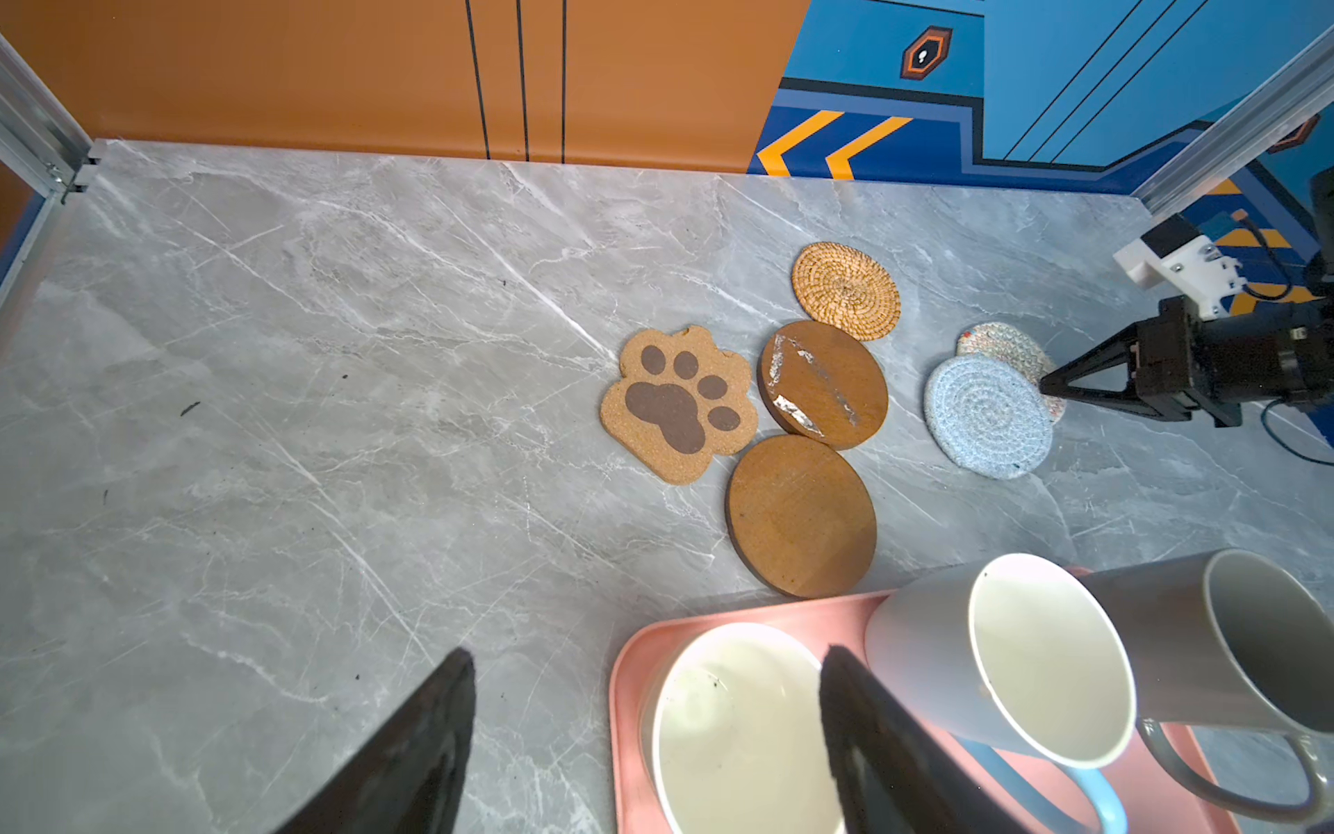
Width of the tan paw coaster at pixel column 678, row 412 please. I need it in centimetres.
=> 11.4
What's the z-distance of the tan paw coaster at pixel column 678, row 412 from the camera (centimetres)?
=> 35.0
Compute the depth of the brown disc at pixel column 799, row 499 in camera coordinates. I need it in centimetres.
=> 33.5
